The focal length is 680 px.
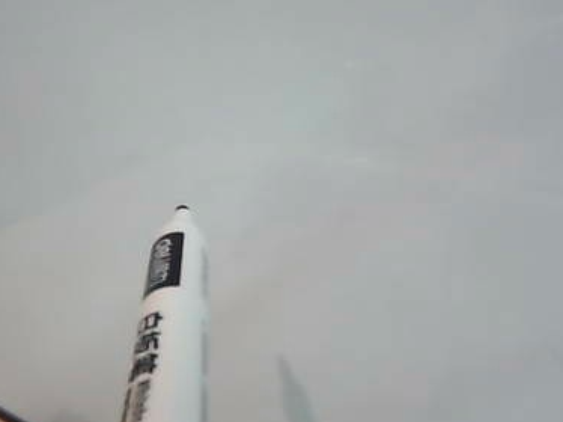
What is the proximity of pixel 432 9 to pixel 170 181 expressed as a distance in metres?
0.174

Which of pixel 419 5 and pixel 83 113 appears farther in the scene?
pixel 83 113

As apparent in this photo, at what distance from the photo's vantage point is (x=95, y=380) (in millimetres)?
509

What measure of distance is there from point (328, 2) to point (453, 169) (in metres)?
0.086

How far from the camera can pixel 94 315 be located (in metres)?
0.477

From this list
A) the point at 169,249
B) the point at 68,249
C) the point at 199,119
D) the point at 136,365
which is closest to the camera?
the point at 136,365

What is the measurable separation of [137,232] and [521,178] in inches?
9.05

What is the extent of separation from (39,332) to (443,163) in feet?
1.212

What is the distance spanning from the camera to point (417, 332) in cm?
33.0

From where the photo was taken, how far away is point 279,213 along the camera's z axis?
349 millimetres

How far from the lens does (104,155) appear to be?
0.405m

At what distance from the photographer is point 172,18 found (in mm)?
338

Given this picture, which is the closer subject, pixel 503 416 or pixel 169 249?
pixel 169 249

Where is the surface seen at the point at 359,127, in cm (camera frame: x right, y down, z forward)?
(3.4, -3.6, 30.5)

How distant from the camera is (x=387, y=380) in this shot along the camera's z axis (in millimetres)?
351

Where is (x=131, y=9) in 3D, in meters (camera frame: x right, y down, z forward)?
(-0.077, -0.103, 0.350)

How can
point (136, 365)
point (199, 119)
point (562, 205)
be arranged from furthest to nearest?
point (199, 119) > point (562, 205) > point (136, 365)

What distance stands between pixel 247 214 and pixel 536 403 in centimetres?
16.1

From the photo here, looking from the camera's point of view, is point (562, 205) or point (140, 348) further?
point (562, 205)

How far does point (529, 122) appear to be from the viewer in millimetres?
267

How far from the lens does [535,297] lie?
29.2cm

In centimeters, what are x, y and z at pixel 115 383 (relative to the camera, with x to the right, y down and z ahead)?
(-12.3, 12.8, 49.6)

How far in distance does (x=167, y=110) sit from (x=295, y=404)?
18.2 centimetres
